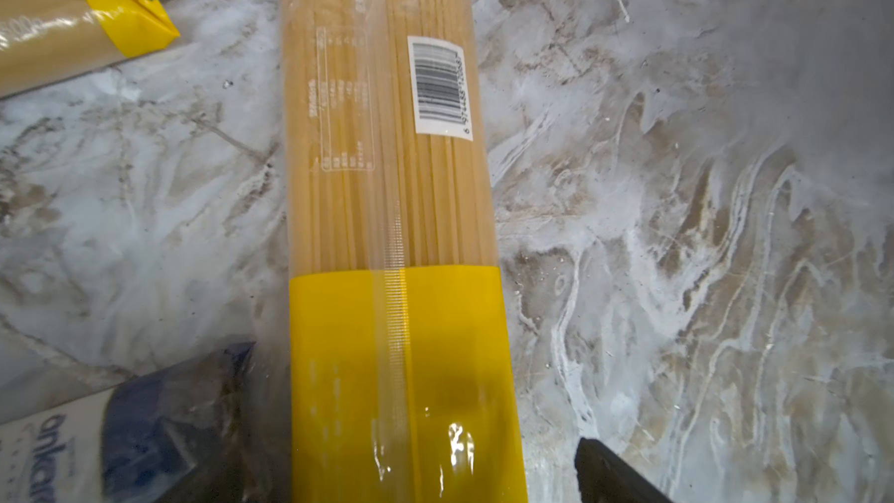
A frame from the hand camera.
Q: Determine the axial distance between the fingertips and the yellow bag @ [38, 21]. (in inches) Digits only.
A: 3.1
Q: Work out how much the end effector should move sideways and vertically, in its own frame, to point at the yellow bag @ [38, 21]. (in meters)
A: left by 0.125 and up by 0.109
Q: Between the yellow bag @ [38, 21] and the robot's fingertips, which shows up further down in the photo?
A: the robot's fingertips
